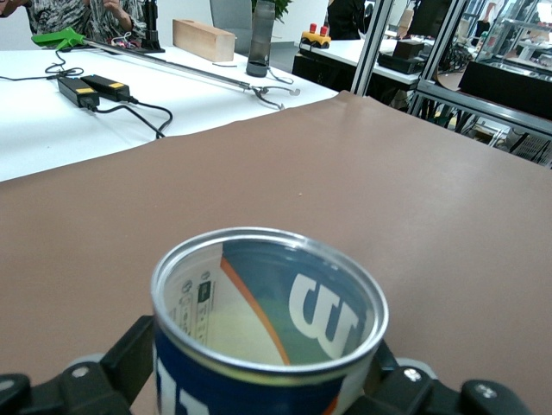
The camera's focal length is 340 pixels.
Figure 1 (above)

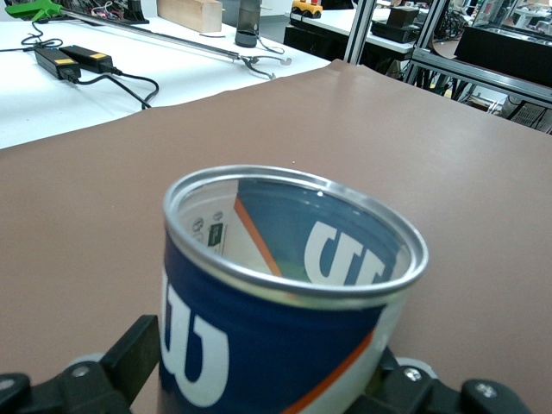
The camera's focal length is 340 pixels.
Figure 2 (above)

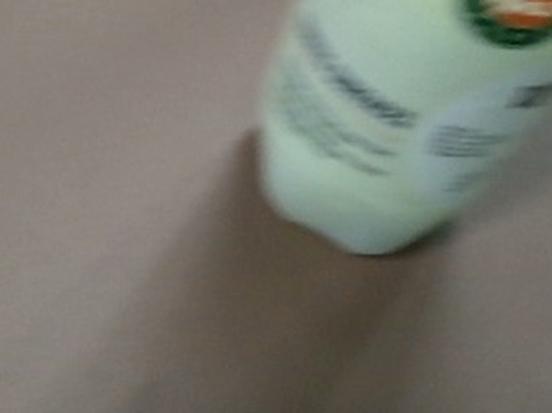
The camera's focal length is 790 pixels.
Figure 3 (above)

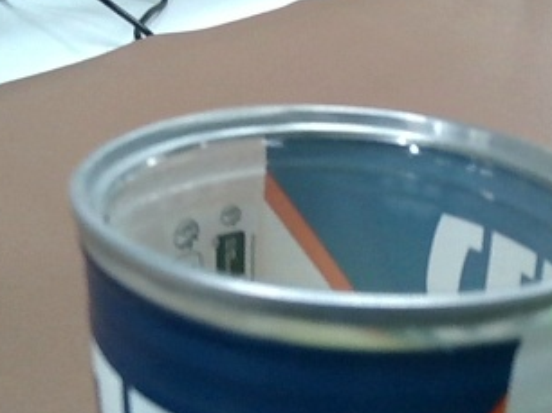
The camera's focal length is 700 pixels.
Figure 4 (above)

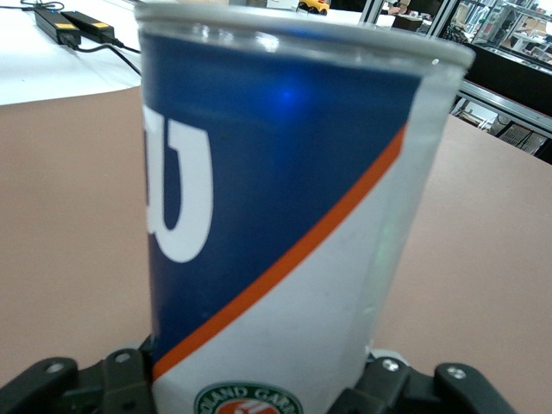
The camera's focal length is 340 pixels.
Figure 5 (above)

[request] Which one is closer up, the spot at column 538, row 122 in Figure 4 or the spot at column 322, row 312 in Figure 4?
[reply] the spot at column 322, row 312 in Figure 4
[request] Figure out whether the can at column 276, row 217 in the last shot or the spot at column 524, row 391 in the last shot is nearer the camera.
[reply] the can at column 276, row 217 in the last shot
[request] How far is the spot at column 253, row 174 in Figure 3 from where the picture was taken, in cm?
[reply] approximately 26.1 cm
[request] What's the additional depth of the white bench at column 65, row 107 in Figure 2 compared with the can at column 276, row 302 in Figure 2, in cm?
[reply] approximately 48.8 cm
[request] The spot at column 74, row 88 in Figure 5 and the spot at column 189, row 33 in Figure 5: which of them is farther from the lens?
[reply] the spot at column 74, row 88 in Figure 5
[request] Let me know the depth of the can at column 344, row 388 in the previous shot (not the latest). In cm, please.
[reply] approximately 9.0 cm
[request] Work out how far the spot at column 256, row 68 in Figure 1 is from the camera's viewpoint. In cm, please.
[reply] approximately 113.6 cm
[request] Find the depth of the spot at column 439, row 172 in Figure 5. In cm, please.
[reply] approximately 64.2 cm
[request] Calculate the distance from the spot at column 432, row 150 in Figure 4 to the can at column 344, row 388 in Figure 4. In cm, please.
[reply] approximately 7.8 cm
